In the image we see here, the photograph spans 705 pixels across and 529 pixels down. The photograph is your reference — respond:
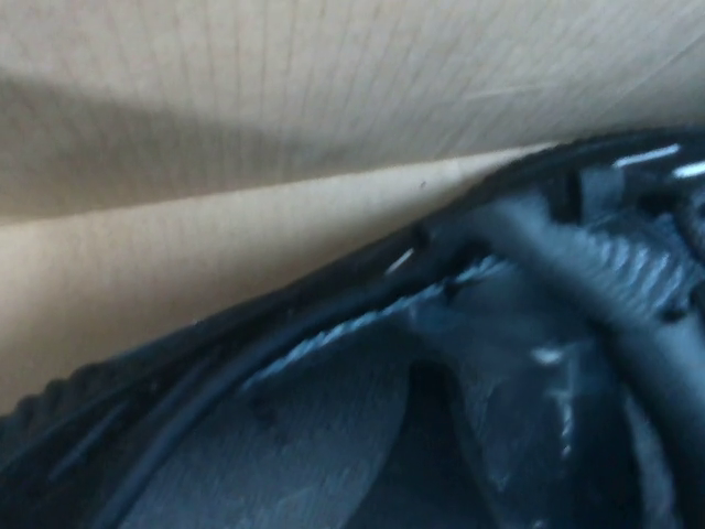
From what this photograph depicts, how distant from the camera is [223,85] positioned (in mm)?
119

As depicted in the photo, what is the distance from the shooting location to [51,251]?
176 mm

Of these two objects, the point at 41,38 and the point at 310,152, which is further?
the point at 310,152

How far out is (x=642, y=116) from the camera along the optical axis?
0.180 m

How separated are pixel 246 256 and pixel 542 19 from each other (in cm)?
9.8

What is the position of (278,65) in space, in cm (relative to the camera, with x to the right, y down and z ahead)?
(-1.2, -3.7, 11.5)

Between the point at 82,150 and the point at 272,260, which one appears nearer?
the point at 82,150

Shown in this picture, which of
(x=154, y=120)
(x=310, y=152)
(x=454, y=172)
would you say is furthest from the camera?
(x=454, y=172)

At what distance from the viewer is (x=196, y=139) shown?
14.2 centimetres

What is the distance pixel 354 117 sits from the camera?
0.144 m

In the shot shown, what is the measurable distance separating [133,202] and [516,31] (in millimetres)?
107

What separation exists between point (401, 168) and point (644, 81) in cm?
6.5

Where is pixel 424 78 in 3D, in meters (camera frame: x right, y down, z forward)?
(0.015, -0.039, 0.131)

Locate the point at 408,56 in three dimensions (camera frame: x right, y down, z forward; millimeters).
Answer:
(11, -40, 119)

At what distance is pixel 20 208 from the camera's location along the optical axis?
6.50 inches

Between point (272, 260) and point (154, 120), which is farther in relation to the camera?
point (272, 260)

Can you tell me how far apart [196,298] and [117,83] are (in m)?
0.077

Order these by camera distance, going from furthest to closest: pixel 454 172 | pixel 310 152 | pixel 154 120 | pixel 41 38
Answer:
pixel 454 172
pixel 310 152
pixel 154 120
pixel 41 38

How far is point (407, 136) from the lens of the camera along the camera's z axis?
0.535 ft

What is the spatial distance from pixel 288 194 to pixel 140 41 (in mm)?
87

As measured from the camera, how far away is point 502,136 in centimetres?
17.6

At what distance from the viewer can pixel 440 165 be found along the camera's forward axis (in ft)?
0.624

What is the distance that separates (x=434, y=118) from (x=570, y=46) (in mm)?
35
